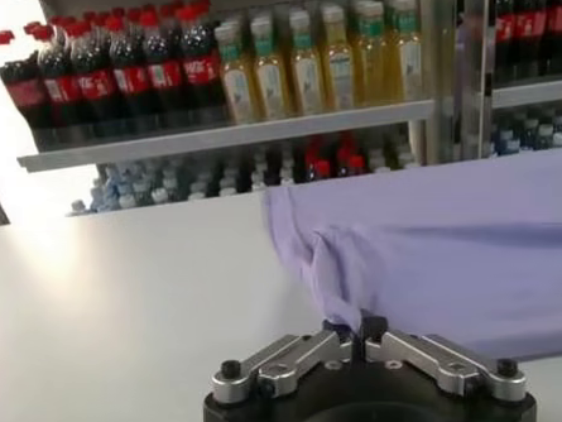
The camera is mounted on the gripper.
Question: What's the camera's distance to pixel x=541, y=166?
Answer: 35.4cm

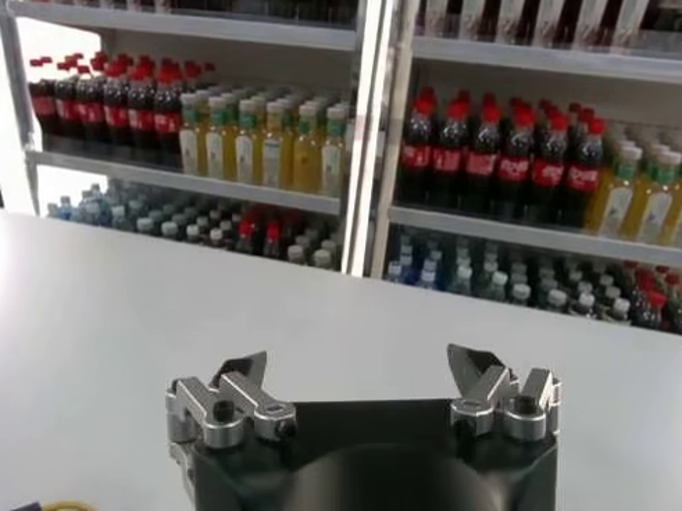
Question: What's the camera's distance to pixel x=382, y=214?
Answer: 105.6cm

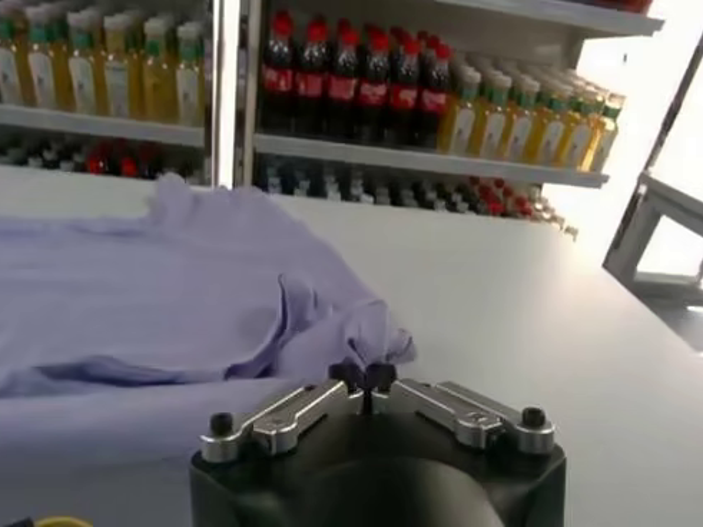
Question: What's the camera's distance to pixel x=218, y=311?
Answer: 37.5cm

